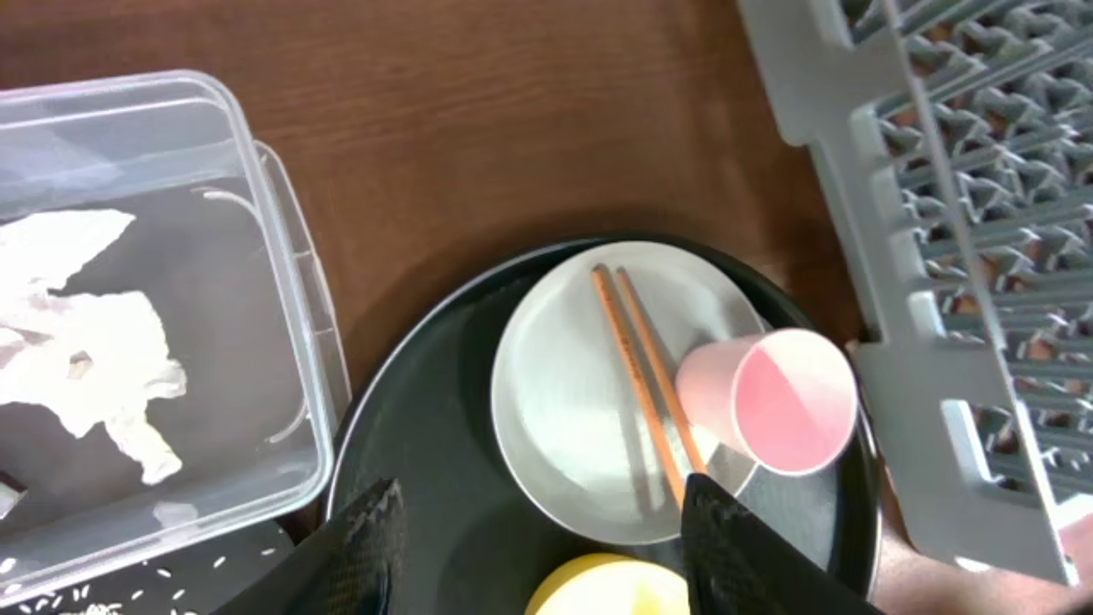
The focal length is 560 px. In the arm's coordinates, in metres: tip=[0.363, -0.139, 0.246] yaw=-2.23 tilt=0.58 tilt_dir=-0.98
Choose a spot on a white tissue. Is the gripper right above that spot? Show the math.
White tissue: pixel (77, 333)
Spot straight below the gripper: (463, 398)
Offset right in the image ≈ -0.189 m
Offset up in the image ≈ 0.035 m
Image right, in the arm's axes = (cos(yaw), sin(yaw)) = (cos(-2.23), sin(-2.23)) = (-0.612, -0.790)
Image up, in the arm's axes = (-sin(yaw), cos(yaw)) = (0.790, -0.612)
Move = offset right × image right + offset up × image up = -0.189 × (-0.612, -0.790) + 0.035 × (0.790, -0.612) = (0.143, 0.128) m
Goal = tip + move = (0.363, -0.139) + (0.143, 0.128) = (0.506, -0.011) m
Distance to move = √(0.143² + 0.128²) = 0.192 m
Lined up (within 0.02 m)? 0.192 ≥ 0.02, so no
